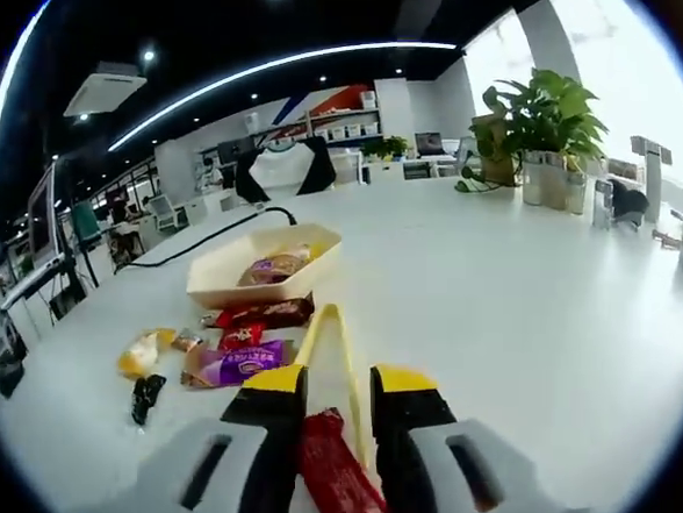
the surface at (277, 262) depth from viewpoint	27.3 cm
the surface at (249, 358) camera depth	15.1 cm
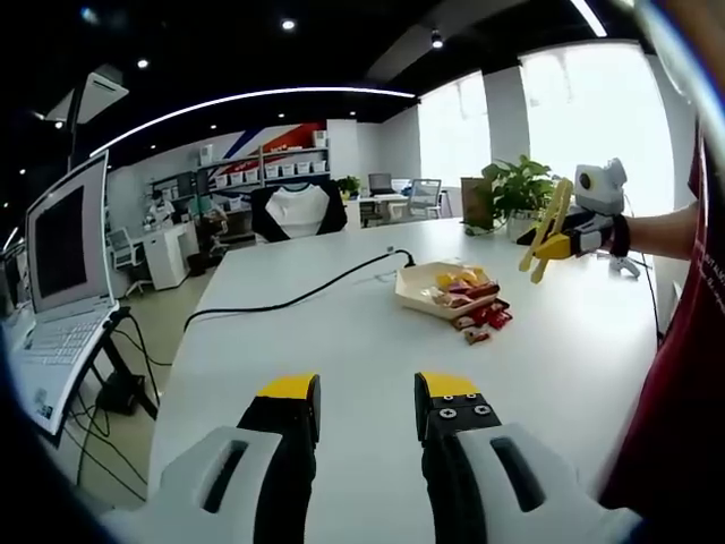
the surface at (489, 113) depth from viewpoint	221.7 cm
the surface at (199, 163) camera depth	351.3 cm
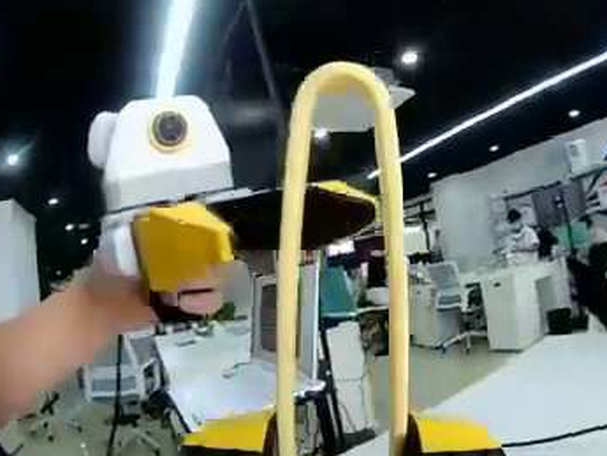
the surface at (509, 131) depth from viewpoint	451.3 cm
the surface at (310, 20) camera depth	249.1 cm
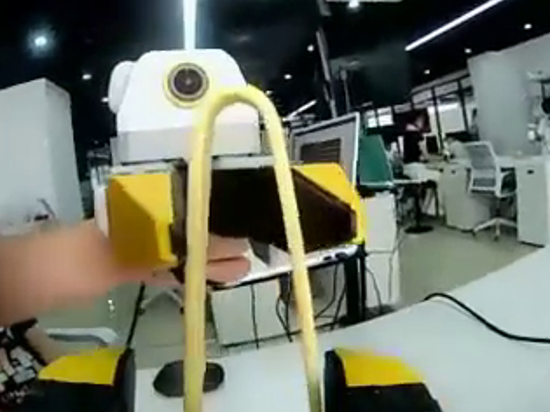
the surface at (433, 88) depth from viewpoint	542.5 cm
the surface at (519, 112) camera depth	449.5 cm
